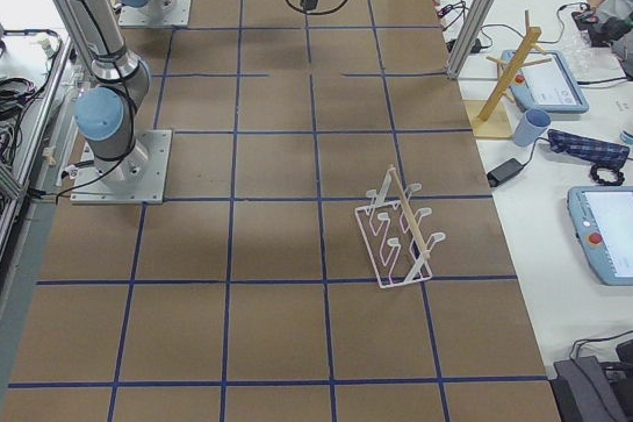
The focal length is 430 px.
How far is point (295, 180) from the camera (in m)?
1.215
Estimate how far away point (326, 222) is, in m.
1.144
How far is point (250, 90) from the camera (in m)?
1.389
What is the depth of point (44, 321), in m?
1.016
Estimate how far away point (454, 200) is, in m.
1.172
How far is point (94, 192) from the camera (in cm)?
117.7
